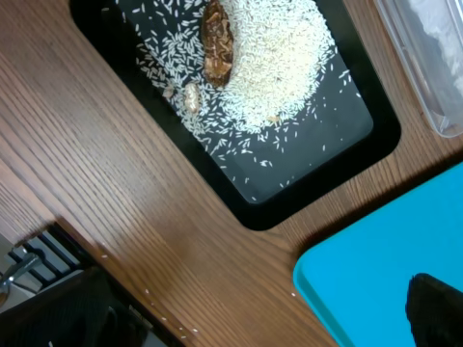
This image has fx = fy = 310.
<question>how far is the hand from the teal tray @ (452, 232) at the finger tips</question>
<answer>40.8 cm away.</answer>
<question>does the black tray @ (358, 133) fall within 60 cm of gripper tips</question>
<answer>yes</answer>
